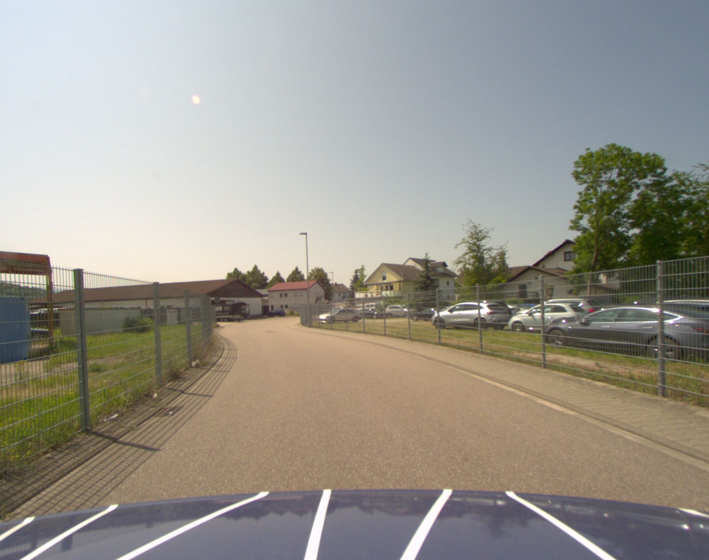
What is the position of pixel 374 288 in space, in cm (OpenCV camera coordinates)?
(334, 193, 6964)

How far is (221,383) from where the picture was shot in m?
7.72

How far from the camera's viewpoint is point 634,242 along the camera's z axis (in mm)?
41154

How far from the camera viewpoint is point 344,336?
1950cm

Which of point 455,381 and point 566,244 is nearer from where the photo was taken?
point 455,381

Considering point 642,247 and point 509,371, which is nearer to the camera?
point 509,371

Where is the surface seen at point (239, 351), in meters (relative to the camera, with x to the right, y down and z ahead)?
(-4.58, 2.84, 13.45)

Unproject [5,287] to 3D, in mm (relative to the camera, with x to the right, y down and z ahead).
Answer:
(-3434, 71, 3228)

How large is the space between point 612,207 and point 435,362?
121ft

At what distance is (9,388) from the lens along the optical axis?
321 inches

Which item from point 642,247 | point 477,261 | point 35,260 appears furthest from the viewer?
point 477,261

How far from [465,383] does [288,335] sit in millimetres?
15974

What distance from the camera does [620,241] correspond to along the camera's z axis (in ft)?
130

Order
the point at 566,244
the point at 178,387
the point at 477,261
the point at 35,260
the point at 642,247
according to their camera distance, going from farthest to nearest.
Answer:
1. the point at 566,244
2. the point at 477,261
3. the point at 642,247
4. the point at 35,260
5. the point at 178,387

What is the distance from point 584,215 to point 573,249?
19.0 meters

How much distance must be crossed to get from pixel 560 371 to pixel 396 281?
57.3 m

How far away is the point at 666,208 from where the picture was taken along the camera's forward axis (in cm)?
3549

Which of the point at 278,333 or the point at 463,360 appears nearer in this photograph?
the point at 463,360

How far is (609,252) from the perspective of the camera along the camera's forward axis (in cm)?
3775

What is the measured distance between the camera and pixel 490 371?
8483mm

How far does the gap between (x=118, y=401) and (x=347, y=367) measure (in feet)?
18.1

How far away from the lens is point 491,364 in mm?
9381

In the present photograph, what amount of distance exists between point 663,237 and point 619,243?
4055mm
